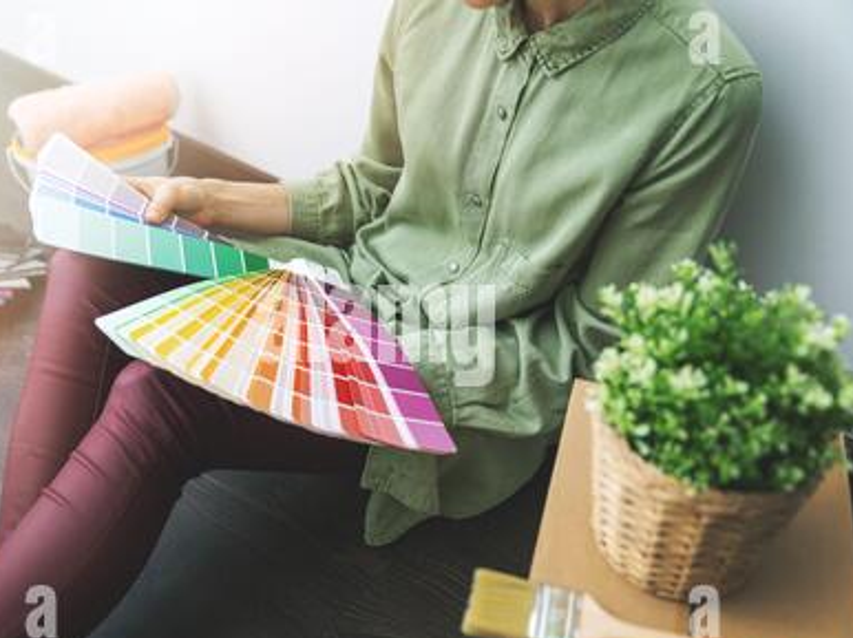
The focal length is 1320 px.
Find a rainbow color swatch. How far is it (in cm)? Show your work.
Position in the image: (239, 319)
Opposite edges: (36, 186), (451, 451)
Size in pixels = sqrt((451 - 36)^2 + (451 - 186)^2) = 492 px
Physical size ≈ 43.2 cm
Distance from the camera = focal length * physical size / size in pixels = 1320 * 43.2 / 492 = 115.9 cm
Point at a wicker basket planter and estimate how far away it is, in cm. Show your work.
Position in the image: (677, 522)
Opposite edges: (593, 495), (761, 550)
Size in pixels = sqrt((761 - 593)^2 + (550 - 495)^2) = 177 px
Physical size ≈ 12.1 cm
Distance from the camera = focal length * physical size / size in pixels = 1320 * 12.1 / 177 = 90.2 cm
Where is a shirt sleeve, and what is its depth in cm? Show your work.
Position in the image: (624, 259)
Opposite edges: (491, 422), (761, 87)
Size in pixels = sqrt((761 - 491)^2 + (422 - 87)^2) = 430 px
Physical size ≈ 38.5 cm
Distance from the camera = focal length * physical size / size in pixels = 1320 * 38.5 / 430 = 118.2 cm
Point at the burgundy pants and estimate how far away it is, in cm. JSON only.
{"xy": [102, 469], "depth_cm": 120.1}
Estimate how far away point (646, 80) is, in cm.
115.6
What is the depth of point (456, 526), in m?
1.528
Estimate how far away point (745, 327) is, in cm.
87.4
